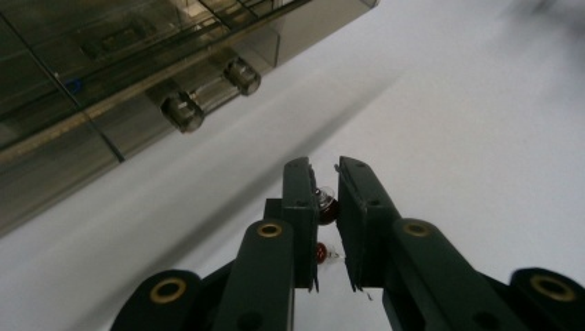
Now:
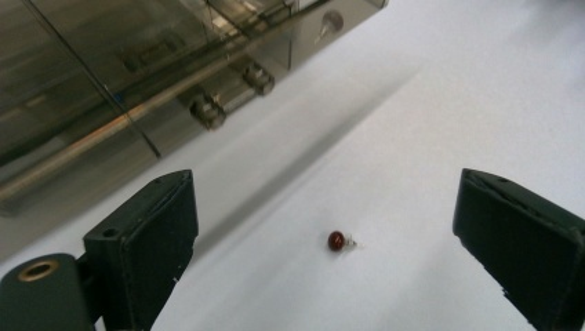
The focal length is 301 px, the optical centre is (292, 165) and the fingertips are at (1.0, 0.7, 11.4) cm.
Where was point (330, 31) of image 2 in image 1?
[320, 27]
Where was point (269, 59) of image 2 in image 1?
[254, 55]
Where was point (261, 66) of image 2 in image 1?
[246, 63]
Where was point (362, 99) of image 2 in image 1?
[345, 102]
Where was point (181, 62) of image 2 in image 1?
[149, 51]
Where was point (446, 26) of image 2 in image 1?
[429, 32]
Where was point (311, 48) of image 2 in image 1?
[297, 45]
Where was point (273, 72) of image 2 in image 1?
[259, 70]
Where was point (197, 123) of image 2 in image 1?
[169, 122]
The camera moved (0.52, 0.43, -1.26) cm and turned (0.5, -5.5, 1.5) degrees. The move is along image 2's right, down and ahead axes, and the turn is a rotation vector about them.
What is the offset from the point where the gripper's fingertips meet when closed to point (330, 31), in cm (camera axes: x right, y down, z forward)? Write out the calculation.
In image 1: (320, 27)
Lens distortion: small
Without the rotation = (320, 27) rotated by (-0.5, 5.5, -1.5) degrees = (346, 27)
Disparity in x = 346 - 330 = 16 px
Pixels from centre = 346 - 292 = 54 px
Depth = (focal length * move right - pixels from centre * move ahead) / disparity = (301 * 0.52 - 54 * (-1.26)) / 16 = (156.52 - (-68.04)) / 16 = 224.56 / 16 = 14.0 cm
Right of the camera = (x - centre x) * depth / focal length = (330 - 292) * 14.0 / 301 = 1.8 cm
Down from the camera = (y - centre y) * depth / focal length = (31 - 165) * 14.0 / 301 = -6.2 cm
Offset = (right, down, depth) - fingertips = (1.8, -6.2, 14.0) - (1.0, 0.7, 11.4) = (0.8, -6.9, 2.6) cm
Would closing now pinch that exact spot? no
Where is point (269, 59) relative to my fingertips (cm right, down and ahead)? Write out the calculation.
In image 1: (254, 55)
Lens distortion: small
Without the rotation = (254, 55) rotated by (-0.5, 5.5, -1.5) degrees = (280, 59)
Disparity in x = 280 - 269 = 11 px
Pixels from centre = 280 - 292 = -12 px
Depth = (focal length * move right - pixels from centre * move ahead) / disparity = (301 * 0.52 - (-12) * (-1.26)) / 11 = (156.52 - 15.12) / 11 = 141.4 / 11 = 12.9 cm
Right of the camera = (x - centre x) * depth / focal length = (269 - 292) * 12.9 / 301 = -1.0 cm
Down from the camera = (y - centre y) * depth / focal length = (59 - 165) * 12.9 / 301 = -4.5 cm
Offset = (right, down, depth) - fingertips = (-1.0, -4.5, 12.9) - (1.0, 0.7, 11.4) = (-2.0, -5.2, 1.5) cm
Would closing now pinch that exact spot? no
